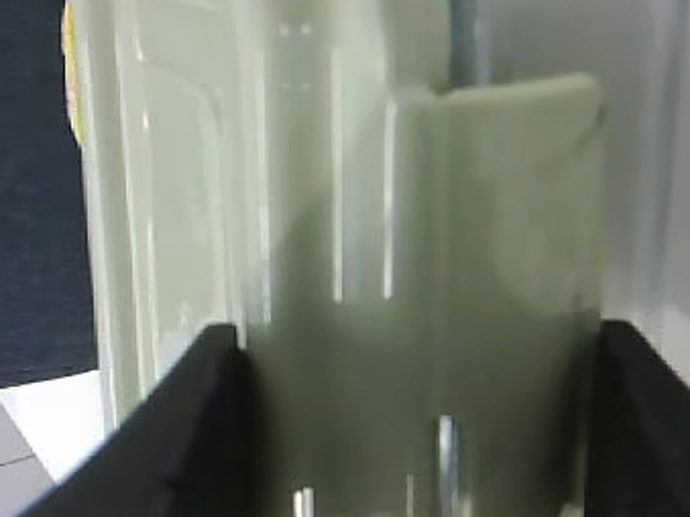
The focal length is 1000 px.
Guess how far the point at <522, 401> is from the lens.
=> 102 mm from the camera.
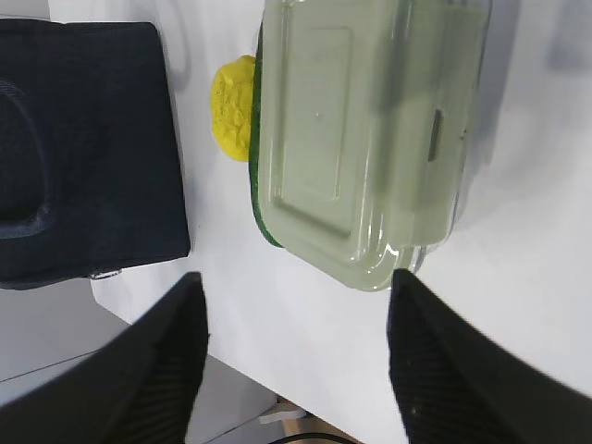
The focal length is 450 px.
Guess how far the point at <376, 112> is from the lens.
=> 168 mm from the camera.
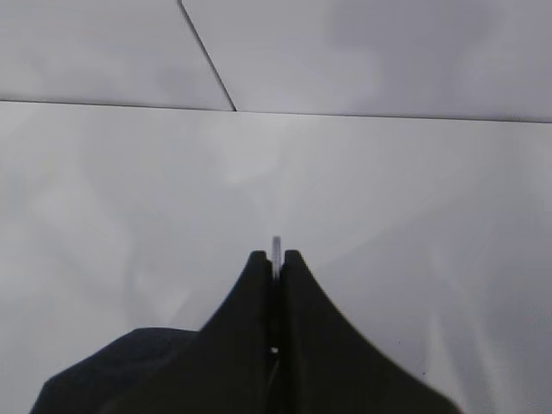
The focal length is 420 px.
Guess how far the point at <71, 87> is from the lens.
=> 416 mm from the camera.
